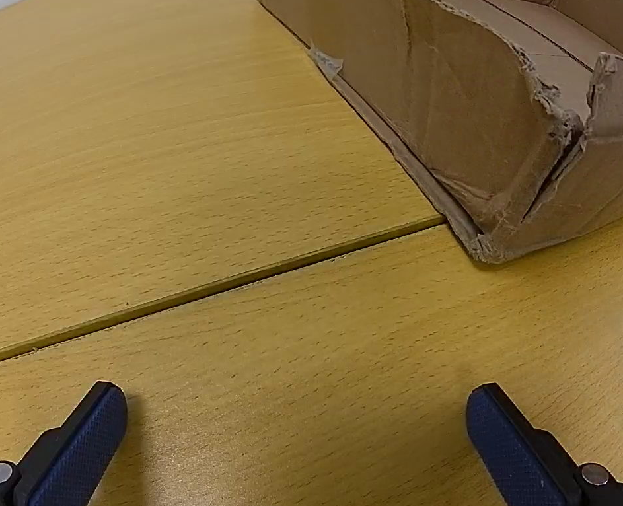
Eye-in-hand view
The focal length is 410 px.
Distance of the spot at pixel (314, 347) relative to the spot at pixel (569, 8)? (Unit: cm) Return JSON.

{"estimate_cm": 53.2}

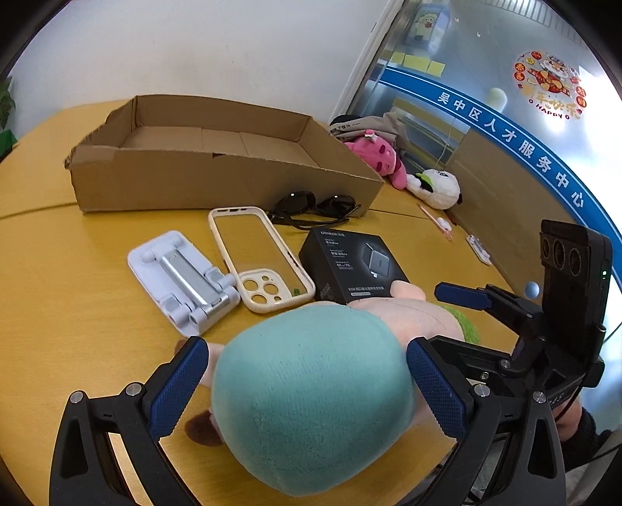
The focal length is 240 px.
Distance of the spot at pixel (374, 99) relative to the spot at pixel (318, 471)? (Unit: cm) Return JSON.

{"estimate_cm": 130.5}

